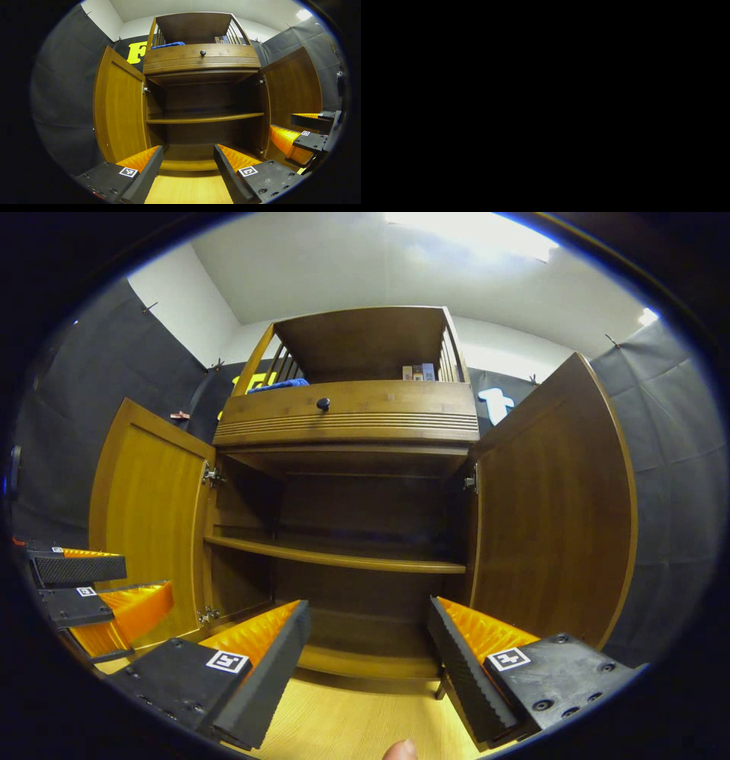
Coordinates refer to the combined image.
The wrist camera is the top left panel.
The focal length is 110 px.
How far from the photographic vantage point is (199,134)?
2.621ft

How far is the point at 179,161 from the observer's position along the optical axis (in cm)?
53.1

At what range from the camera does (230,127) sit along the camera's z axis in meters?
0.78

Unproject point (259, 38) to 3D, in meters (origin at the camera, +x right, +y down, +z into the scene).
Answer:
(1.132, -1.042, 0.941)

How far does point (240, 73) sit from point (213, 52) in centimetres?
17.6

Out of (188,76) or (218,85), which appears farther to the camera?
(218,85)

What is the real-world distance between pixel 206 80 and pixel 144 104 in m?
0.40

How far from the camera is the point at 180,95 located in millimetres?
804

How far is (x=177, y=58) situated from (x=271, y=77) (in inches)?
16.59

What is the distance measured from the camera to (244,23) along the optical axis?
1.01m

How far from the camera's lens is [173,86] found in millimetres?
808

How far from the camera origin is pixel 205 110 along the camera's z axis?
78.6 cm

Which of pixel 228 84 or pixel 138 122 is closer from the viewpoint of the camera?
pixel 138 122

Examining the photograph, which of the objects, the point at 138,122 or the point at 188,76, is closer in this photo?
the point at 138,122

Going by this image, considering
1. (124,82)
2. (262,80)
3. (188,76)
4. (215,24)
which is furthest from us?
(215,24)

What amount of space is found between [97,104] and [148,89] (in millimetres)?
348

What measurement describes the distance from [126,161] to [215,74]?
494 mm

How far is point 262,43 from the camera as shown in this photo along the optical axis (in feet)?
2.92

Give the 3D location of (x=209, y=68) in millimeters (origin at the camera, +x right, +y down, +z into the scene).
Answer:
(126, -166, 429)

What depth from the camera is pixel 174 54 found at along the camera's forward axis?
1.501 ft

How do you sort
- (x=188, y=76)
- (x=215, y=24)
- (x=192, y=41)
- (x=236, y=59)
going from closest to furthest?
1. (x=236, y=59)
2. (x=188, y=76)
3. (x=215, y=24)
4. (x=192, y=41)

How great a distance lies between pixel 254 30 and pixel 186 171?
2020mm

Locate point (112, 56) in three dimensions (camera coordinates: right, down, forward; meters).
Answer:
(-0.182, -0.130, 0.212)
